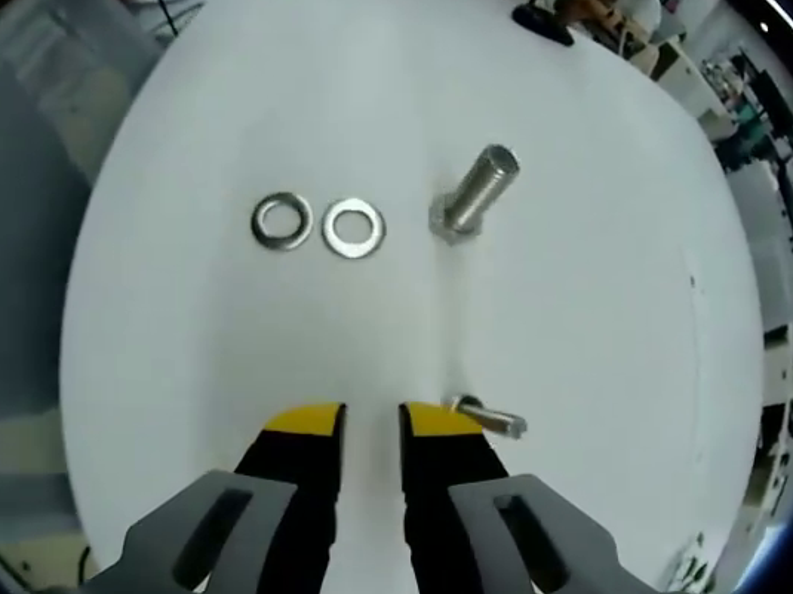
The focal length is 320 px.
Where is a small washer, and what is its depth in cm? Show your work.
Location: (353, 251)
Opposite edges: (326, 211), (378, 245)
Size in the image = √((378 − 326)² + (245 − 211)²) = 62 px
Physical size ≈ 3.5 cm
Distance from the camera = focal length × physical size ÷ size in the image = 320 × 3.5 ÷ 62 = 18.1 cm
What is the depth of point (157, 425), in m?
0.13
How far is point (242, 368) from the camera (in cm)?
14.5
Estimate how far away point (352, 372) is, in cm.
15.1
